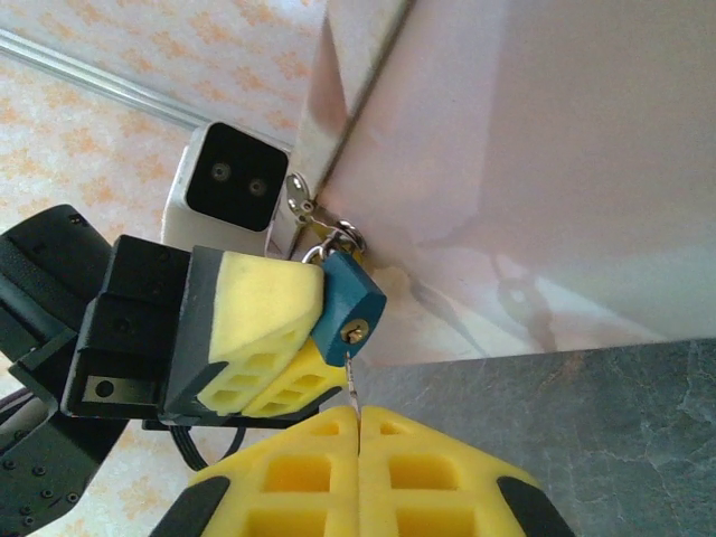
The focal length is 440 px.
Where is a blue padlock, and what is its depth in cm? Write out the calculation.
Pixel: (345, 300)
Edge pixels: (340, 366), (357, 263)
Span in the image = sqrt((357 - 340)^2 + (366 - 263)^2) = 104 px
Physical span: about 2.9 cm
Depth = focal length * physical span / span in the image = 440 * 2.9 / 104 = 12.3 cm
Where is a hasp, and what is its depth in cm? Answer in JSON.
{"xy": [300, 207], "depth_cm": 14.1}
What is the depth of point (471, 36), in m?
0.068
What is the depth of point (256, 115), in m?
0.766
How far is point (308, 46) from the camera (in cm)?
58.7
